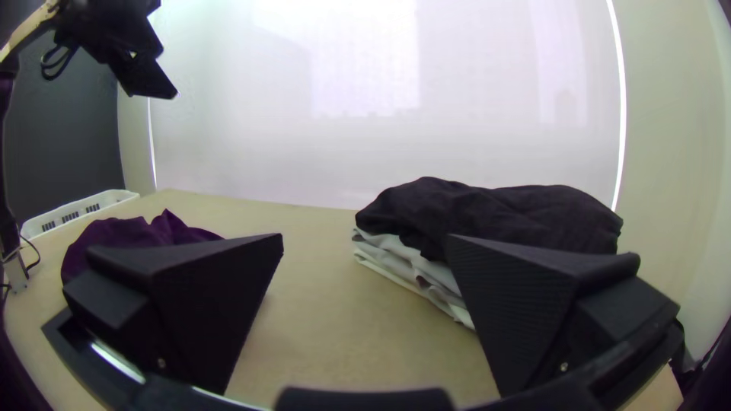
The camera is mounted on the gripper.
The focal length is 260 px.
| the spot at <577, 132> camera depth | 52.7 centimeters |
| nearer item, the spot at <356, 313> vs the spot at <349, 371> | the spot at <349, 371> |
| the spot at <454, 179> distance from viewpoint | 64.6 centimeters |
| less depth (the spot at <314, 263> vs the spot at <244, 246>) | the spot at <244, 246> |
